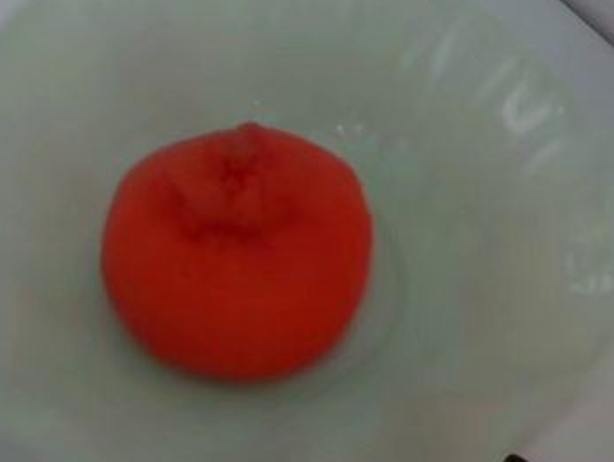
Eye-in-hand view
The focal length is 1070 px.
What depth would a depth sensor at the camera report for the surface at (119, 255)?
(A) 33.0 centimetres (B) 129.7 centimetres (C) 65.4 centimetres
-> A
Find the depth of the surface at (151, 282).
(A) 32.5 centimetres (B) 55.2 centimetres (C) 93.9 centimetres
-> A
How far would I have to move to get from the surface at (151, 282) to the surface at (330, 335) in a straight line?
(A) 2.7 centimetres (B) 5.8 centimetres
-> B
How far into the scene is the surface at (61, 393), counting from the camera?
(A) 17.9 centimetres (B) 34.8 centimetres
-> B
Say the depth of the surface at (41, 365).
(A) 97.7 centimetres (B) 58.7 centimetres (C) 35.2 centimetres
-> C
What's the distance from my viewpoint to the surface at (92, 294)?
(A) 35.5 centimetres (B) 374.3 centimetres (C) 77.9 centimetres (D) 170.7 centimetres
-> A
